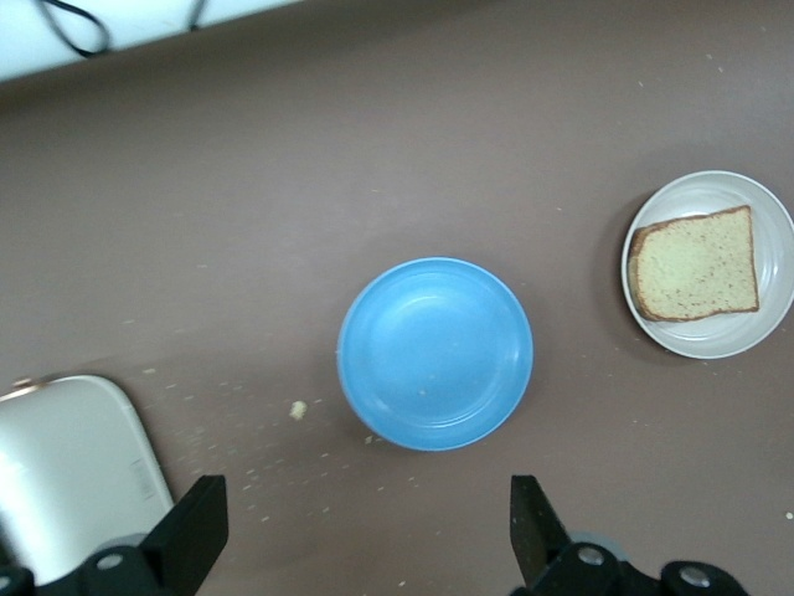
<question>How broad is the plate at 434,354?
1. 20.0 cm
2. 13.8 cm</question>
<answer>1. 20.0 cm</answer>
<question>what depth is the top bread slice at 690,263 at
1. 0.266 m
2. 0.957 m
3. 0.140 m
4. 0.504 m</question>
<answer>4. 0.504 m</answer>
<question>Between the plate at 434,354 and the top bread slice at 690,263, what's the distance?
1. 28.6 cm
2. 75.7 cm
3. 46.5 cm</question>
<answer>1. 28.6 cm</answer>
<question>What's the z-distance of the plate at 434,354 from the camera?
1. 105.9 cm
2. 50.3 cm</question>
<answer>2. 50.3 cm</answer>
